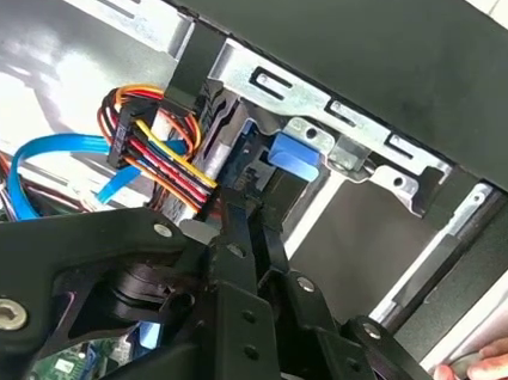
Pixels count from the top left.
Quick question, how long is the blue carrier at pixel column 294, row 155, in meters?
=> 0.017 meters
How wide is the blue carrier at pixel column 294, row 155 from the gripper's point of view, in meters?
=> 0.011 meters
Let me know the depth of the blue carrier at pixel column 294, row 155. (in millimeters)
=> 152 millimeters
